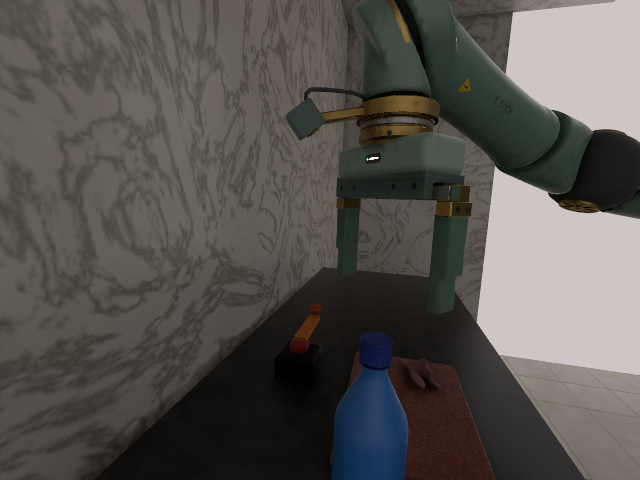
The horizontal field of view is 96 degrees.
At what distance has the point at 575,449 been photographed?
5.208ft

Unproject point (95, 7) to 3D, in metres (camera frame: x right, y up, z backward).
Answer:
(-0.332, 0.344, -0.428)

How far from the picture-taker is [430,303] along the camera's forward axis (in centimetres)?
21.9

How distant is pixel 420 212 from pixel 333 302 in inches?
59.62

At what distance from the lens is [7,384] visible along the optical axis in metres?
0.36

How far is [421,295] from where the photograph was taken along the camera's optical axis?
1288 millimetres

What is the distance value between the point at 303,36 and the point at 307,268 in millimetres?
1138

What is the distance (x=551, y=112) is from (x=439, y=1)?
0.18 m

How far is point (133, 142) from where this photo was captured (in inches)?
19.91

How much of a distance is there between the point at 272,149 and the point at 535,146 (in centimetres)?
90.3

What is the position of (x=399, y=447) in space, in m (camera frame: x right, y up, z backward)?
(0.075, -0.196, -0.273)

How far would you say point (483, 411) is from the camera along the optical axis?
22.69 inches

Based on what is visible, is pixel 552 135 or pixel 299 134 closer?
pixel 299 134

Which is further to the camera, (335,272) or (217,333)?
(335,272)

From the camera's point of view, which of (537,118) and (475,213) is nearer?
(537,118)

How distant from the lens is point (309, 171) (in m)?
1.56

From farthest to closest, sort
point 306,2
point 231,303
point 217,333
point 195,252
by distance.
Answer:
point 306,2
point 231,303
point 217,333
point 195,252

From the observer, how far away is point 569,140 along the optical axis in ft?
0.97

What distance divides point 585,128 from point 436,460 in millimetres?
487

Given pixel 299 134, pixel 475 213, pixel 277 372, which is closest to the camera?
pixel 299 134

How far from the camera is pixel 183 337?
0.67 metres

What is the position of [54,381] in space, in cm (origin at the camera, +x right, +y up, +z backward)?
(-37.6, -20.0, -40.9)

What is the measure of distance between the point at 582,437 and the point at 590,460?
0.18 meters
